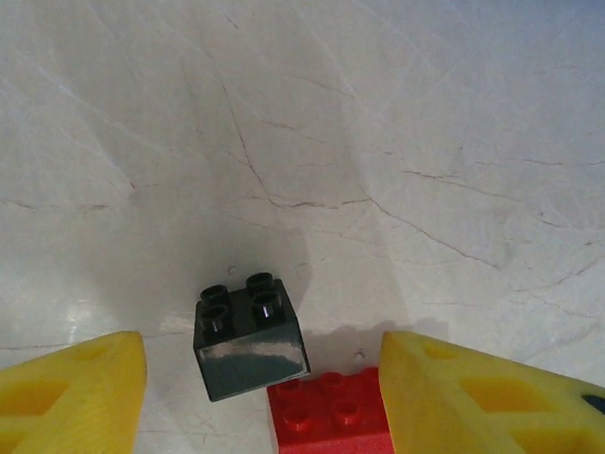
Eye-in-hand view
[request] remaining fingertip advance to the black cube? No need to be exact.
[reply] roughly 0.03 metres
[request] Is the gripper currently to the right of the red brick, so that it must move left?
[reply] no
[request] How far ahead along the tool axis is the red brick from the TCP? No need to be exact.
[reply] roughly 0.03 metres
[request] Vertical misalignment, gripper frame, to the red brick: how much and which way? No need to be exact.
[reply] down: 0.05 metres
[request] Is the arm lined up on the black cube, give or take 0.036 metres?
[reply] yes
